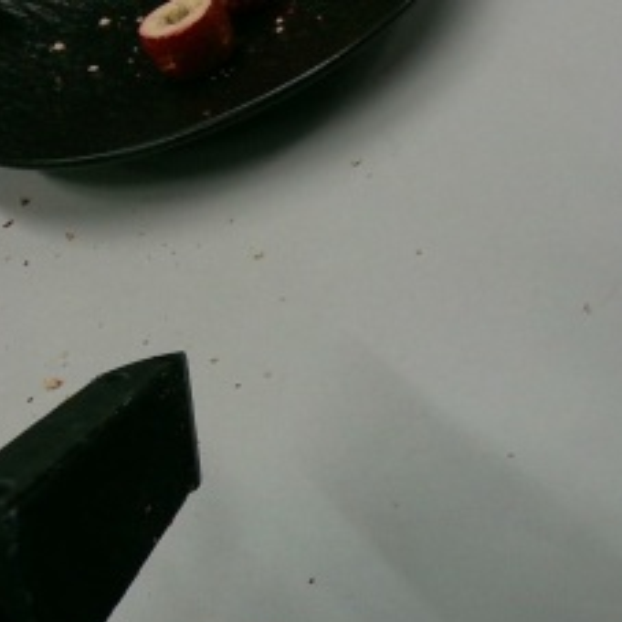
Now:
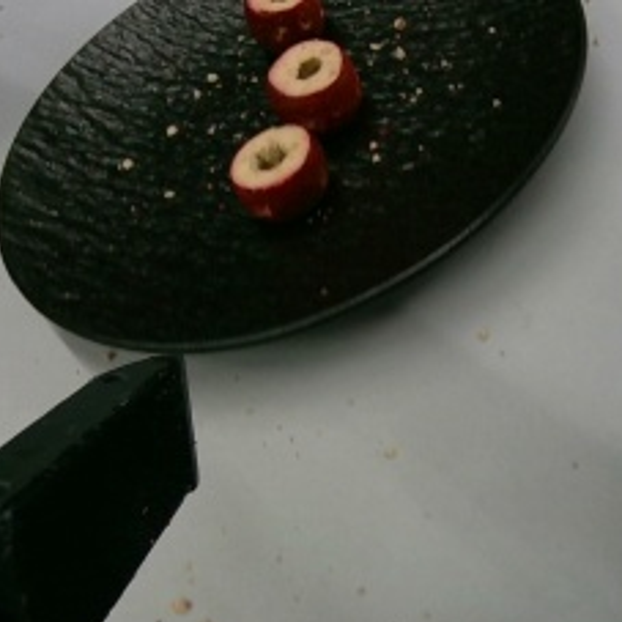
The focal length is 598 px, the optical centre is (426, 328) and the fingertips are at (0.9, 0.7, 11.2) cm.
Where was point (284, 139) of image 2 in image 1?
[190, 2]
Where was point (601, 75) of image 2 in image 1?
out of view
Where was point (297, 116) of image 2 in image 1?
out of view
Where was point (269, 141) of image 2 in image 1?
[177, 5]
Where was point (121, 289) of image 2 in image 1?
[33, 131]
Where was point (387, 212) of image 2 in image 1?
[280, 62]
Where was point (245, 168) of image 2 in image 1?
[152, 24]
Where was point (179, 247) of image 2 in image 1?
[94, 105]
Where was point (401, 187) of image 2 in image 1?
[296, 47]
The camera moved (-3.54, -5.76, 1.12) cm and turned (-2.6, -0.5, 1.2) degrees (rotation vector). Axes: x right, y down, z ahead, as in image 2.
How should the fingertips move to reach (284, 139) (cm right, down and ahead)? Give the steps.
In image 1: (190, 2)
Lens distortion: small
With the camera's turn undone = (190, 2) rotated by (2.6, 0.5, -1.2) degrees = (183, -28)
Disparity in y = -28 − 139 = -167 px
Pixels from centre = -28 − 328 = -356 px
Depth = (focal length × move down − pixels from centre × move ahead) ÷ disparity = (598 × (-5.76) − (-356) × 1.12) ÷ (-167) = (-3444.48 − (-398.72)) ÷ (-167) = -3045.76 ÷ (-167) = 18.2 cm
Right of the camera = (x − centre x) × depth ÷ focal length = (284 − 426) × 18.2 ÷ 598 = -4.3 cm
Down from the camera = (y − centre y) × depth ÷ focal length = (139 − 328) × 18.2 ÷ 598 = -5.8 cm
From the fingertips = (right, down, depth) − fingertips = (-4.3, -5.8, 18.2) − (0.9, 0.7, 11.2) = (-5.2, -6.5, 7.0) cm
Between the fingers? no
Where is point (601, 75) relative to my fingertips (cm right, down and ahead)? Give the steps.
In image 1: out of view, so can't triangulate
Depth by eye ≈ 20.0 cm
Right of the camera = (x − centre x) × depth ÷ focal length = (601 − 426) × 20.0 ÷ 598 = 5.9 cm
Down from the camera = (y − centre y) × depth ÷ focal length = (75 − 328) × 20.0 ÷ 598 = -8.5 cm
From the fingertips = (right, down, depth) − fingertips = (5.9, -8.5, 20.0) − (0.9, 0.7, 11.2) = (5.0, -9.2, 8.8) cm
Between the fingers? no
